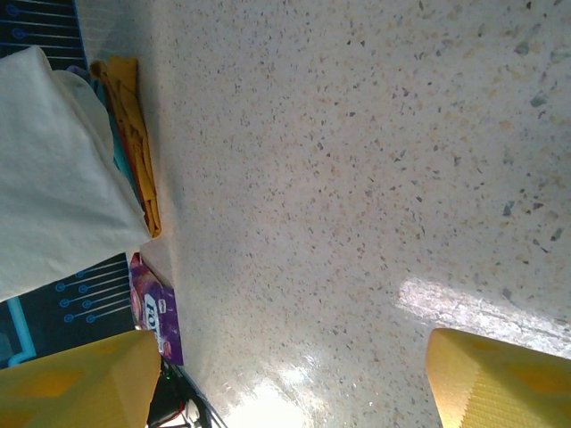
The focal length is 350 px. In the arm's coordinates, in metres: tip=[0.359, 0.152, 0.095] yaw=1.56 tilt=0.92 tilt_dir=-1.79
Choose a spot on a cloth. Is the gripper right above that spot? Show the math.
Cloth: at (70, 214)
Where the gripper would land: (452, 264)
Gap right in the picture ~ -0.322 m
Gap up in the picture ~ -0.031 m (as if seen from straight overhead; perspective puts the point's pixel above the landing spot)
Picture right, in the arm's axes = (cos(yaw), sin(yaw)) = (cos(1.56), sin(1.56)) = (0.011, 1.000)
Picture up, in the arm's axes = (-sin(yaw), cos(yaw)) = (-1.000, 0.011)
Move = gap right * picture right + gap up * picture up = -0.322 * (0.011, 1.000) + (-0.031) * (-1.000, 0.011) = (0.027, -0.322) m
New position = tip + move = (0.359, 0.152) + (0.027, -0.322) = (0.386, -0.170) m
Distance to move = sqrt(0.027**2 + (-0.322)**2) = 0.323 m
Lined up (within 0.02 m)? 0.323 >= 0.02, so no
